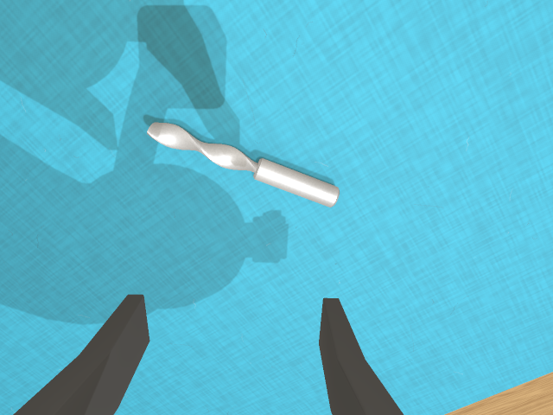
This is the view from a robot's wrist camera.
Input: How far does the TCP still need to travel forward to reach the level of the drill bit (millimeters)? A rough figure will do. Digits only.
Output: 79
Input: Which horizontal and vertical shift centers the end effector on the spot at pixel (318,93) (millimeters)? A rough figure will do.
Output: 35 to the right / 65 up
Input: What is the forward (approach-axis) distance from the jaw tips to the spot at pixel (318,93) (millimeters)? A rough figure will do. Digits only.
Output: 86
